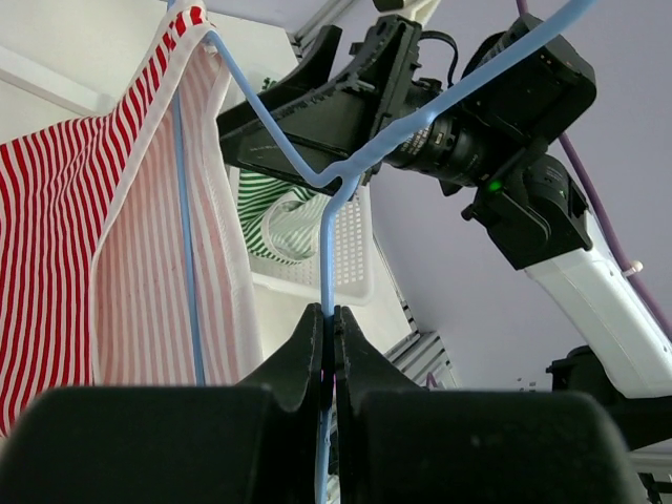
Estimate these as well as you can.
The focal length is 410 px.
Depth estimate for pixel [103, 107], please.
52.0 cm
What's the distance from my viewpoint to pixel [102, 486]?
2.9 cm
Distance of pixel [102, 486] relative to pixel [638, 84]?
78.2 cm
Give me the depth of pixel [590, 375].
41.8 cm
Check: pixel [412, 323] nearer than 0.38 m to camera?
no
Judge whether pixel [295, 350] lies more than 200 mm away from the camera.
no
